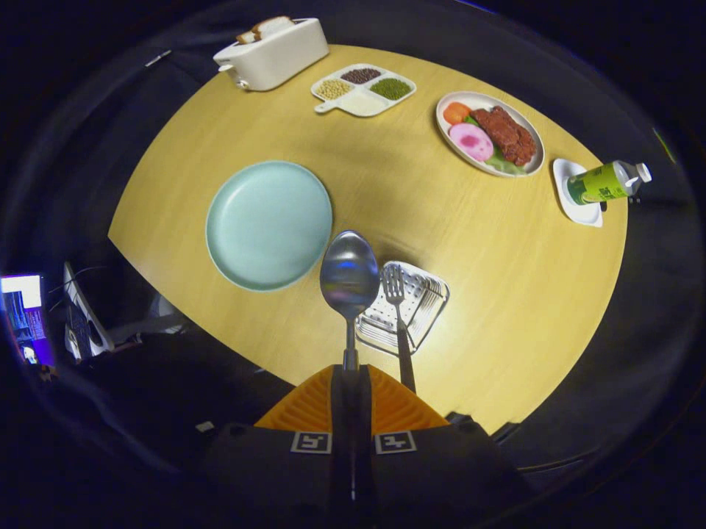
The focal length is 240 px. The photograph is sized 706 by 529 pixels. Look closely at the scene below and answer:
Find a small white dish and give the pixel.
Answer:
(590,214)

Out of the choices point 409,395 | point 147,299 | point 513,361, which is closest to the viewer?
point 409,395

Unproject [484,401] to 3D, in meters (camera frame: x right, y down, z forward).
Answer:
(0.228, 0.269, 0.305)

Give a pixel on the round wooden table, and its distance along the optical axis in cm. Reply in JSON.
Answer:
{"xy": [501, 293], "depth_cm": 30.8}

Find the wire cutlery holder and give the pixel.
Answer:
(418, 305)

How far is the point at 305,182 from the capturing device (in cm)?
32.4

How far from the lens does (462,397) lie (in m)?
0.31

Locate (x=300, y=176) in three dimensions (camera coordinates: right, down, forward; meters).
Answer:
(-0.076, -0.147, 0.323)

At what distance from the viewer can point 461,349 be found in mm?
314

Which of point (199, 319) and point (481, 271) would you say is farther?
point (199, 319)

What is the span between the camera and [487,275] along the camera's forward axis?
1.021ft

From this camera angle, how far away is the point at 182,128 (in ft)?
1.23

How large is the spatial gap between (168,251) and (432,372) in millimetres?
537

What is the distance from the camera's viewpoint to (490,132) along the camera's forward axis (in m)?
0.28

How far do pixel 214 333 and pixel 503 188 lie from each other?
560mm

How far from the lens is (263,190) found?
336mm

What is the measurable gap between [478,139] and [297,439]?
438mm

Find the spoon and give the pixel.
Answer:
(348, 275)

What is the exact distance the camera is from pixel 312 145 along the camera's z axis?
341 mm

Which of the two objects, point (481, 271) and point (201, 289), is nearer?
point (481, 271)

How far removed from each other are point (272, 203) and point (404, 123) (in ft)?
0.85
